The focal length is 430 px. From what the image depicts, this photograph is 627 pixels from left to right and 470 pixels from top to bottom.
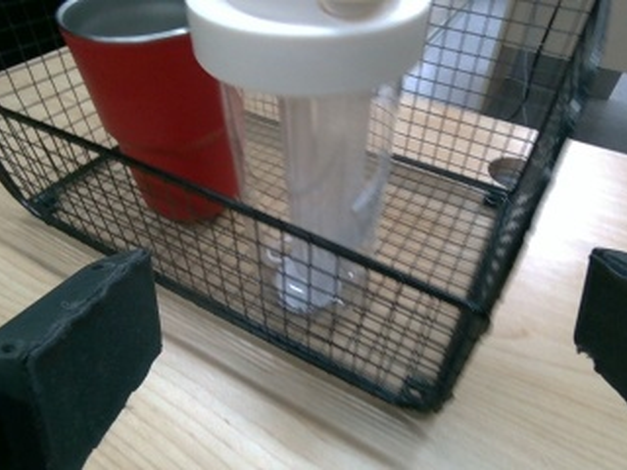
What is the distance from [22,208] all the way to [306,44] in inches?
12.00

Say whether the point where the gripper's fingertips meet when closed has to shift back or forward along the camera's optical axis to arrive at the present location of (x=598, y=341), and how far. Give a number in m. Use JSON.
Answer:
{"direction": "back", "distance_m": 0.035}

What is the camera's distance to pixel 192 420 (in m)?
0.217

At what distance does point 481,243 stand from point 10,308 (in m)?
0.309

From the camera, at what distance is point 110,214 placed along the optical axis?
12.79 inches

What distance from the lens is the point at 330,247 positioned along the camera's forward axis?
163 mm

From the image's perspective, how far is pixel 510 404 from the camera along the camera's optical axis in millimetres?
221

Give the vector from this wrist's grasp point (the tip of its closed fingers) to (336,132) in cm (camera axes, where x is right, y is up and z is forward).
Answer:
(-0.5, 4.3, 3.9)

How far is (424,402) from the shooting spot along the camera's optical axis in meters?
0.211

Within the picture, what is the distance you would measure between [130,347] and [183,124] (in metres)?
0.187

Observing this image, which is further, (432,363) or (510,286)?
(510,286)

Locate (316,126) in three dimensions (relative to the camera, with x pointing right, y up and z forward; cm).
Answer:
(0.1, 3.8, 14.9)

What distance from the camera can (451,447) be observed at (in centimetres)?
20.7

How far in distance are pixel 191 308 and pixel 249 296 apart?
0.119 feet

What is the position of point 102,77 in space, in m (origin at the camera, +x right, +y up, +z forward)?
(-0.106, 0.079, 0.217)

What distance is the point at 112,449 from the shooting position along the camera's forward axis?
209 millimetres

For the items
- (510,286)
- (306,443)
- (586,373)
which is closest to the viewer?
(306,443)

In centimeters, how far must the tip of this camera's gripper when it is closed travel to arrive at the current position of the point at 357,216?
7.4

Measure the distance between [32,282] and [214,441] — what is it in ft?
0.547

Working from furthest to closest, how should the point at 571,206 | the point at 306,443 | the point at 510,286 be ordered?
1. the point at 571,206
2. the point at 510,286
3. the point at 306,443

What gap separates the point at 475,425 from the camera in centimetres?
21.3

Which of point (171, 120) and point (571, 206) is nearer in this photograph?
point (171, 120)

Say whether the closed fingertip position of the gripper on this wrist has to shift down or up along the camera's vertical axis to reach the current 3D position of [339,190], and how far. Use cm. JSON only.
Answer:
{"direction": "up", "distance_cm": 2.4}

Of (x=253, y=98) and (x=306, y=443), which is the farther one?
(x=306, y=443)

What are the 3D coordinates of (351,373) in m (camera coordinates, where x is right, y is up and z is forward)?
(0.021, -0.074, 0.226)

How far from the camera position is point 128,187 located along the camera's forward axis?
346 millimetres
